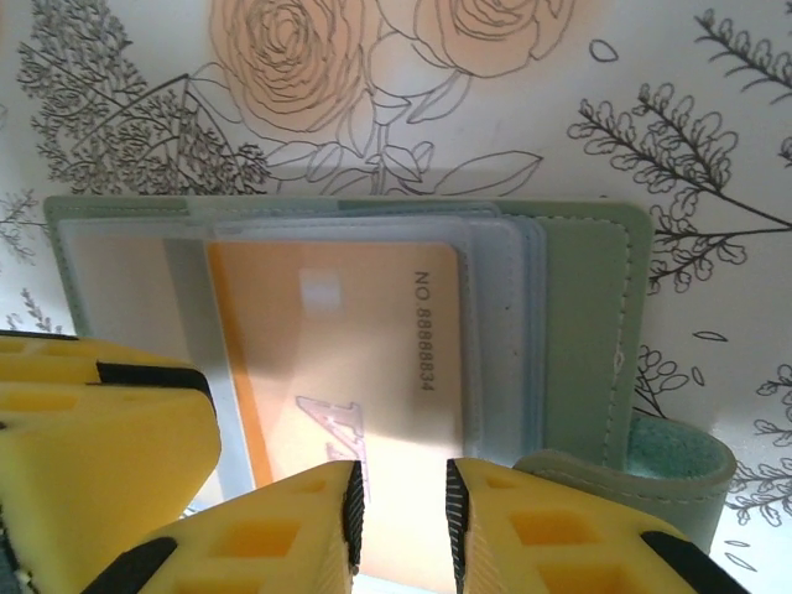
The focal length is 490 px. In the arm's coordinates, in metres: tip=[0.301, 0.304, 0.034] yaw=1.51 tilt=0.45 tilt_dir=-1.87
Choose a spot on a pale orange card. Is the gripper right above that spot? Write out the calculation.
Pale orange card: at (344, 345)
Going straight down, the gripper lands at: (425, 450)
Offset right in the picture ≈ -0.018 m
Offset up in the picture ≈ 0.021 m
Picture right, in the arm's axes = (cos(yaw), sin(yaw)) = (cos(1.51), sin(1.51)) = (0.061, 0.998)
Picture up, in the arm's axes = (-sin(yaw), cos(yaw)) = (-0.998, 0.061)
Move = offset right × picture right + offset up × picture up = -0.018 × (0.061, 0.998) + 0.021 × (-0.998, 0.061) = (-0.022, -0.017) m
Target = tip + move = (0.301, 0.304) + (-0.022, -0.017) = (0.279, 0.287) m
Length of the move = √((-0.022)² + (-0.017)²) = 0.028 m
Lined up (within 0.02 m)? 0.028 ≥ 0.02, so no
